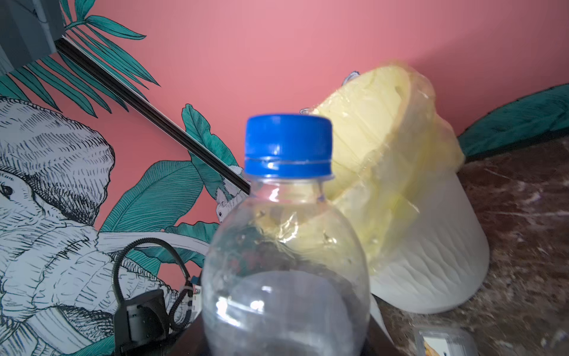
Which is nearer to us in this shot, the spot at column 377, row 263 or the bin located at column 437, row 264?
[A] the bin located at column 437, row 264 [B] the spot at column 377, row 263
[B]
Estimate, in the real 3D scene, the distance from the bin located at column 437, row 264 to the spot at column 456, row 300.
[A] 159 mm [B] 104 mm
[B]
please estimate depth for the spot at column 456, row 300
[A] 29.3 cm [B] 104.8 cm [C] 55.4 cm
[A]
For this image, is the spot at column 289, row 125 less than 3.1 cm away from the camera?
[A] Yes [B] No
[B]
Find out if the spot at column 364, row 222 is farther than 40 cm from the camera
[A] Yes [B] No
[B]
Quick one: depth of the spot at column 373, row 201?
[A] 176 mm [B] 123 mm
[A]
